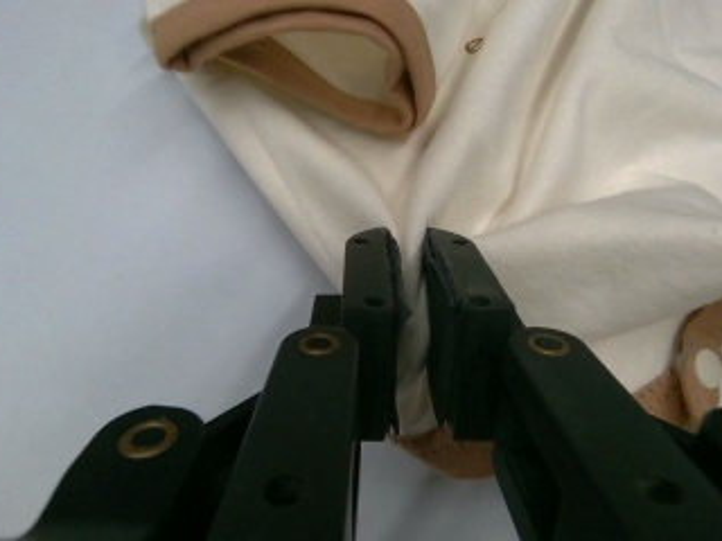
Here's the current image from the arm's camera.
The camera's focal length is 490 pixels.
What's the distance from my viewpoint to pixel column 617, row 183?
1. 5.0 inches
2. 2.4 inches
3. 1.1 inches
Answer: 1
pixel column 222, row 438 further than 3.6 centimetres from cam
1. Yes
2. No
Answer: 1
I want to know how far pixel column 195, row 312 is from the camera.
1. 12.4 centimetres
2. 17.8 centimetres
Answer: 1
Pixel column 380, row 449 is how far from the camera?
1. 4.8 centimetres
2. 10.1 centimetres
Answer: 2
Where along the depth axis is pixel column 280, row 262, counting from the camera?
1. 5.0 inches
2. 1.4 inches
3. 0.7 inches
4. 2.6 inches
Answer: 1
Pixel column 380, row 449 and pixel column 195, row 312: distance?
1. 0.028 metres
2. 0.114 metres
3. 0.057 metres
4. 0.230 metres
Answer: 3
